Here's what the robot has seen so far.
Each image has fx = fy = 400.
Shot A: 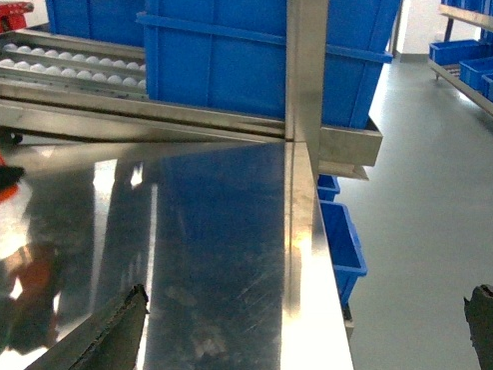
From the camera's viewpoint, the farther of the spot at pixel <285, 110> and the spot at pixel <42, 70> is the spot at pixel <42, 70>.
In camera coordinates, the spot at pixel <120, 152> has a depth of 717 mm.
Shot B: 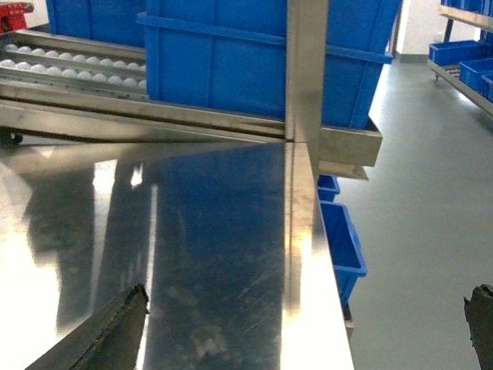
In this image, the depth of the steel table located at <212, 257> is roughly 443 mm.
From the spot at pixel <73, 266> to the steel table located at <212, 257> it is 150 mm.
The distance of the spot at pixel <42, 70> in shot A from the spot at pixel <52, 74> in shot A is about 41 mm.
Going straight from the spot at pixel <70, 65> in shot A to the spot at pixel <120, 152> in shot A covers 505 mm.
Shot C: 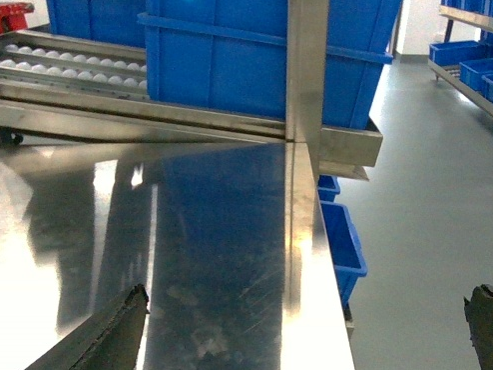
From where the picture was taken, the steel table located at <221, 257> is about 443 mm away.
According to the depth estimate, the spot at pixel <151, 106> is 779 mm from the camera.
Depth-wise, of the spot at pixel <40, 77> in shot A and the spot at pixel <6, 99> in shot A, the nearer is the spot at pixel <6, 99> in shot A.
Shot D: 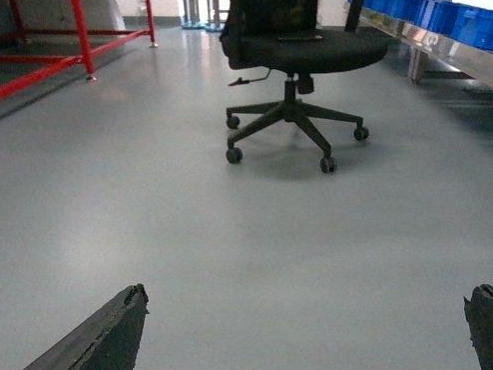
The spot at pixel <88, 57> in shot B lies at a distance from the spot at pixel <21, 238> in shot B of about 813 mm.
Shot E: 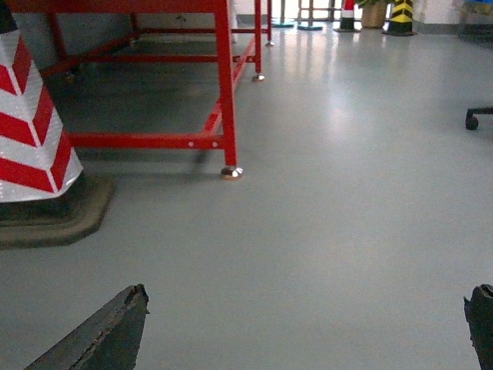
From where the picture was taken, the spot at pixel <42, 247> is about 1078 mm away.
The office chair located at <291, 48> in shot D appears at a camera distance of 1306 mm.
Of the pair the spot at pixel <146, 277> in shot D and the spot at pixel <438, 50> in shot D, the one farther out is the spot at pixel <438, 50> in shot D.
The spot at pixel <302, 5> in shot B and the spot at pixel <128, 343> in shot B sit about 638 mm from each other.
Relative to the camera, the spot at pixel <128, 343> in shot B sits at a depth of 88 mm.
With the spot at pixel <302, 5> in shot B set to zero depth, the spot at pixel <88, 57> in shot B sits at 526 mm.
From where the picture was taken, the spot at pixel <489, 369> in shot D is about 86 mm away.
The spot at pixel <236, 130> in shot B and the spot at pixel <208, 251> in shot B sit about 378 mm from each other.
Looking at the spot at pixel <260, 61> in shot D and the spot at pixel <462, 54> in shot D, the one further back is the spot at pixel <462, 54> in shot D.
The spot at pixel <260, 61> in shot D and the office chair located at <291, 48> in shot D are 122 mm apart.
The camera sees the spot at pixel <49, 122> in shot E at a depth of 1114 mm.
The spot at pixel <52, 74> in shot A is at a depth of 965 mm.
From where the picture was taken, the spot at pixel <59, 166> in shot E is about 1128 mm away.
